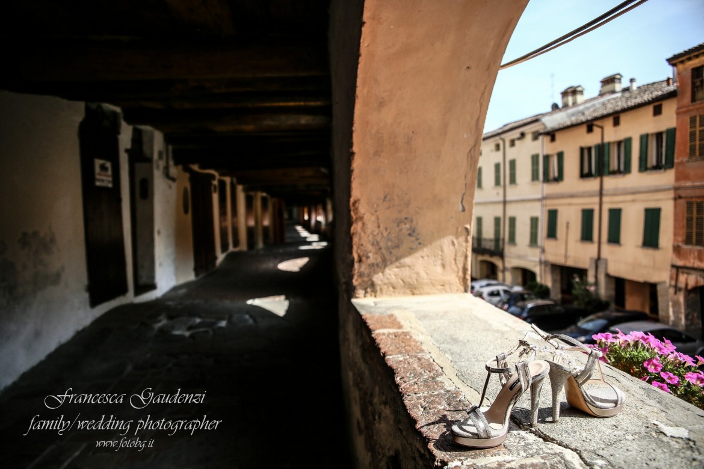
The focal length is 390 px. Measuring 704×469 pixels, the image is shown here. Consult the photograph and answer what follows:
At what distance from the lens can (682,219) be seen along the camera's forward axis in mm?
9820

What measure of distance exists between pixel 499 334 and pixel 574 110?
623 inches

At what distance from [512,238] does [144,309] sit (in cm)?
1549

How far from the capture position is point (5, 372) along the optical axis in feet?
10.5

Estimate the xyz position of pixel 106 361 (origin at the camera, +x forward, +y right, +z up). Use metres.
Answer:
(3.72, -2.37, -1.22)

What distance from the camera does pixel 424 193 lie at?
2205mm

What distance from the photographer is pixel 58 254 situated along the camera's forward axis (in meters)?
3.93

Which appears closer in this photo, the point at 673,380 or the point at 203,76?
the point at 673,380

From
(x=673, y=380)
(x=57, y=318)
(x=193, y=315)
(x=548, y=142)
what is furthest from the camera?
(x=548, y=142)

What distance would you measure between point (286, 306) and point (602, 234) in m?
11.7

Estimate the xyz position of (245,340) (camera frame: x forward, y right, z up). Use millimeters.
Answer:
(4250, -1175, -1169)

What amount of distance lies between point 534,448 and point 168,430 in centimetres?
277

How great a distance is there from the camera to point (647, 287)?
1166 centimetres

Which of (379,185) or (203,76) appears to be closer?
(379,185)

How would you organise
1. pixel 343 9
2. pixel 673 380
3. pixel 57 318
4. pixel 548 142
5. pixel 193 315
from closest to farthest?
pixel 673 380 → pixel 343 9 → pixel 57 318 → pixel 193 315 → pixel 548 142

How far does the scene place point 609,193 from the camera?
12.2m

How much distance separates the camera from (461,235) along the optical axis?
2316 mm

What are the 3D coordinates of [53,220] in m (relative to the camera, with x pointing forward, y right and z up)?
(3.85, -2.97, 0.13)

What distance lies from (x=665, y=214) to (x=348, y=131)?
11793 millimetres

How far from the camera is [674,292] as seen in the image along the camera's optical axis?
33.2 feet

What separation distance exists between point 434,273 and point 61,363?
359 centimetres

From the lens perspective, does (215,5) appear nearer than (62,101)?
Yes

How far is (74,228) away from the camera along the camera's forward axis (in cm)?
418
